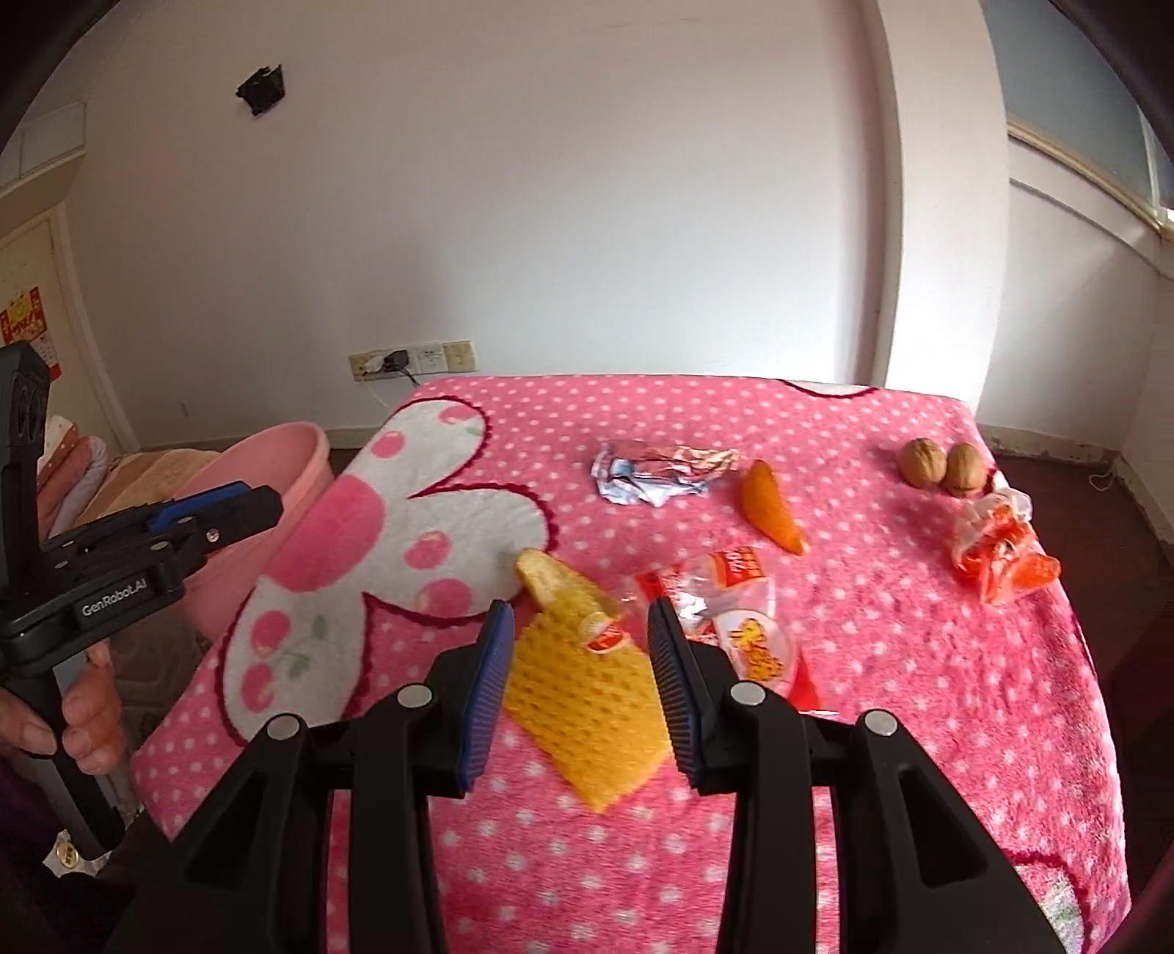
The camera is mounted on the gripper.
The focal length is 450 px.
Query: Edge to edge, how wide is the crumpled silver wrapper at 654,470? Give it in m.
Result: 0.033
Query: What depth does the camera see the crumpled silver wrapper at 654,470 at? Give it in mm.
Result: 261
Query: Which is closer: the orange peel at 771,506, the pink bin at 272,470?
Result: orange peel
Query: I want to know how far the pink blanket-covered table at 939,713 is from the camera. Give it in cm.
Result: 13.3
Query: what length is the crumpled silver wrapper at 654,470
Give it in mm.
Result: 81
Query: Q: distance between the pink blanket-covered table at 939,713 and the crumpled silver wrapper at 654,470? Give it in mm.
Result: 203
